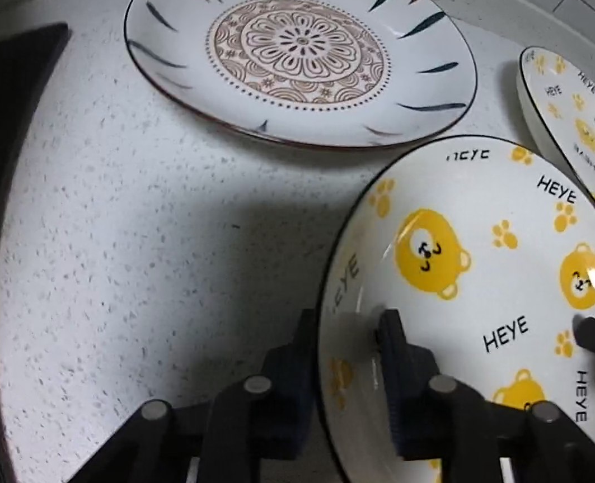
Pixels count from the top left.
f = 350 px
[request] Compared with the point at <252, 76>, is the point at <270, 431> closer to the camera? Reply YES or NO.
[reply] YES
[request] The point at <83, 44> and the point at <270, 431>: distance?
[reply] 217 mm
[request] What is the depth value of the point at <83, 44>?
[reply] 152 mm
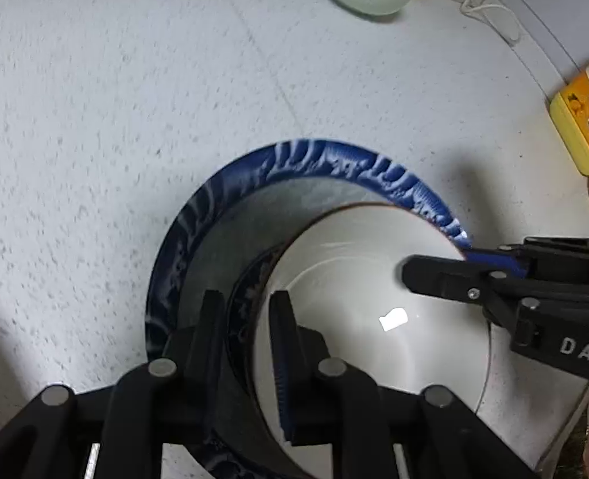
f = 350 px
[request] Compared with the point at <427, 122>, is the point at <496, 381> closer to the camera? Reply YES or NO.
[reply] YES
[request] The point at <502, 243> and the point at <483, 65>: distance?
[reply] 278 mm
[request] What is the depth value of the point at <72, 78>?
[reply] 178 mm
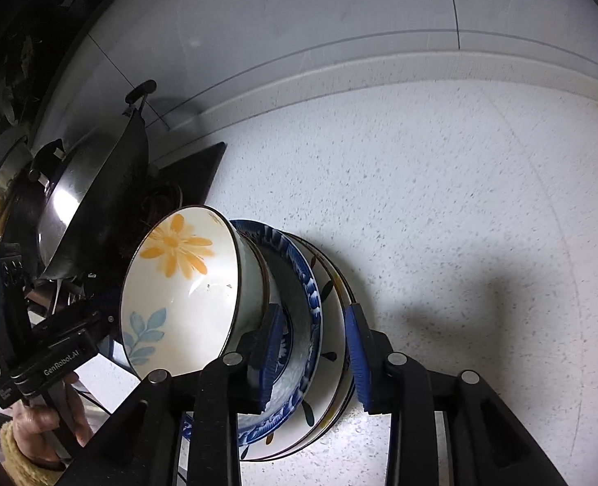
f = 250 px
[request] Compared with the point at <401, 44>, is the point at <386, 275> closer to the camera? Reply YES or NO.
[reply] YES
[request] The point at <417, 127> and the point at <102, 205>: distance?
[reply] 430 mm
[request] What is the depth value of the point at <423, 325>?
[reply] 176 mm
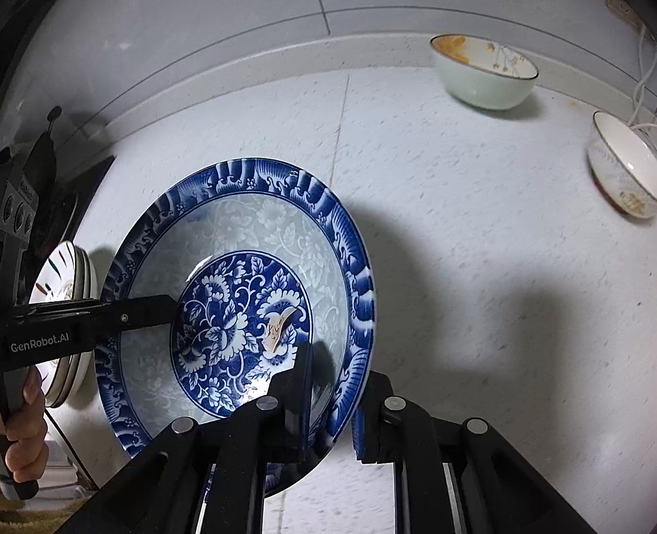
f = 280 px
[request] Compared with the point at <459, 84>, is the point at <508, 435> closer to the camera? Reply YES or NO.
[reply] YES
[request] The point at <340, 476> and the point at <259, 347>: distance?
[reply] 90 mm
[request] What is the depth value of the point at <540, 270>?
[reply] 145 mm
